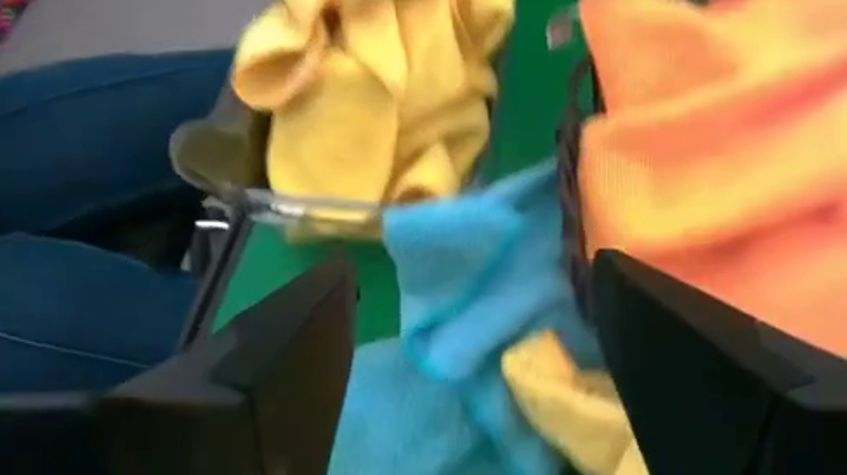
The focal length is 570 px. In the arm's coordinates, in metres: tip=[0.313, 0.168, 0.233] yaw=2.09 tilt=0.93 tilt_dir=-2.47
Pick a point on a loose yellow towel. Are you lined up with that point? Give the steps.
Loose yellow towel: pixel (570, 392)
Spot straight below the gripper: (530, 423)
Offset right in the image: about 0.019 m
Offset up in the image: about 0.010 m
Image right, in the arm's axes = (cos(yaw), sin(yaw)) = (cos(2.09), sin(2.09)) = (-0.496, 0.868)
Image up, in the arm's axes = (-sin(yaw), cos(yaw)) = (-0.868, -0.496)
Move = offset right * image right + offset up * image up = 0.019 * (-0.496, 0.868) + 0.010 * (-0.868, -0.496) = (-0.018, 0.012) m
New position = tip + move = (0.313, 0.168) + (-0.018, 0.012) = (0.295, 0.180) m
Length of the move = sqrt((-0.018)^2 + 0.012^2) = 0.022 m
Lined up (within 0.02 m)? 0.022 >= 0.02, so no
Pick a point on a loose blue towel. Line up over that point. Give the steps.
Loose blue towel: pixel (457, 278)
Spot straight below the gripper: (530, 423)
Offset right in the image: about -0.025 m
Offset up in the image: about 0.055 m
Image right, in the arm's axes = (cos(yaw), sin(yaw)) = (cos(2.09), sin(2.09)) = (-0.496, 0.868)
Image up, in the arm's axes = (-sin(yaw), cos(yaw)) = (-0.868, -0.496)
Move = offset right * image right + offset up * image up = -0.025 * (-0.496, 0.868) + 0.055 * (-0.868, -0.496) = (-0.035, -0.049) m
New position = tip + move = (0.313, 0.168) + (-0.035, -0.049) = (0.278, 0.119) m
Length of the move = sqrt((-0.035)^2 + (-0.049)^2) = 0.060 m
Lined up before the move (within 0.02 m)? 0.060 >= 0.02, so no
